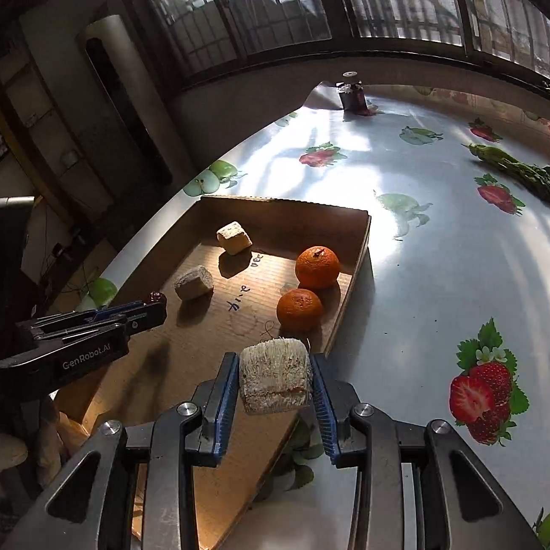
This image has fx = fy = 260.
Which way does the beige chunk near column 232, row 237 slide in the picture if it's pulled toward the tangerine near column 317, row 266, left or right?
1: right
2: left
1
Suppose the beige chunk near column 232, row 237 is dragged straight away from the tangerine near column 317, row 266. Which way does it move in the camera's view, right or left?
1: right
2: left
2
